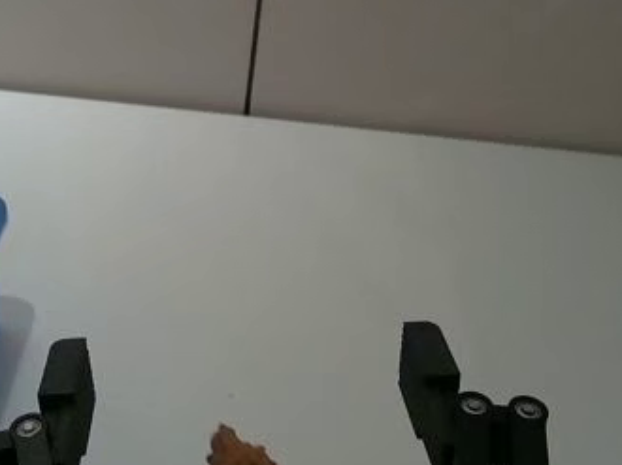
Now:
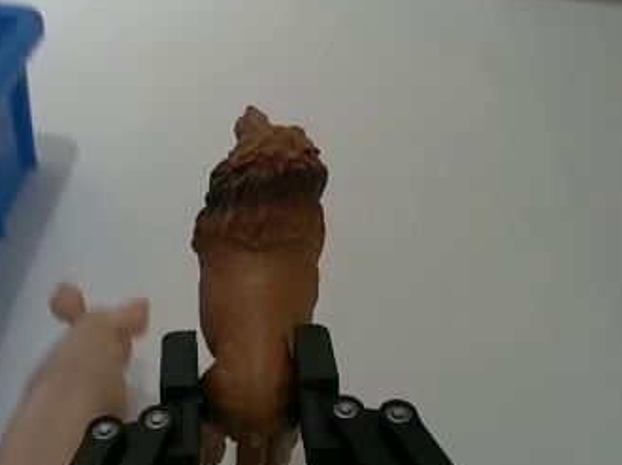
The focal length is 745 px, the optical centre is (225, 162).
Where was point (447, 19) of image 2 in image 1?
[361, 164]
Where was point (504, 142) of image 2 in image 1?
[412, 287]
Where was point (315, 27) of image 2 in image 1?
[245, 175]
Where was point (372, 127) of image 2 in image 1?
[297, 277]
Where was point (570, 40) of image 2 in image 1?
[467, 183]
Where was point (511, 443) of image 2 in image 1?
out of view
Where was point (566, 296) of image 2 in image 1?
hidden
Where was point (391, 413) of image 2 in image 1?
on the gripper
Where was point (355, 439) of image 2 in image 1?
on the gripper
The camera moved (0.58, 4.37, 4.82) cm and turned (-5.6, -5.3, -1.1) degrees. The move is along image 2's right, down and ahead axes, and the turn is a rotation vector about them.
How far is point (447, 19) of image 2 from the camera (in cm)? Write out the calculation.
Match in image 1: (361, 164)
Lens distortion: small
Corrected for the turn = (361, 164) rotated by (5.6, 5.3, 1.1) degrees = (435, 94)
Disparity in y = 94 − 19 = 75 px
Pixels from centre = 94 − 162 = -68 px
Depth = (focal length × move down − pixels from centre × move ahead) / disparity = (745 × 4.37 − (-68) × 4.82) / 75 = (3255.65 − (-327.76)) / 75 = 3583.41 / 75 = 47.8 cm
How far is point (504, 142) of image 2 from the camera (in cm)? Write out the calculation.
Match in image 1: (412, 287)
Lens distortion: small
Corrected for the turn = (412, 287) rotated by (5.6, 5.3, 1.1) degrees = (483, 220)
Disparity in y = 220 − 142 = 78 px
Pixels from centre = 220 − 162 = 58 px
Depth = (focal length × move down − pixels from centre × move ahead) / disparity = (745 × 4.37 − 58 × 4.82) / 78 = (3255.65 − 279.56) / 78 = 2976.09 / 78 = 38.2 cm
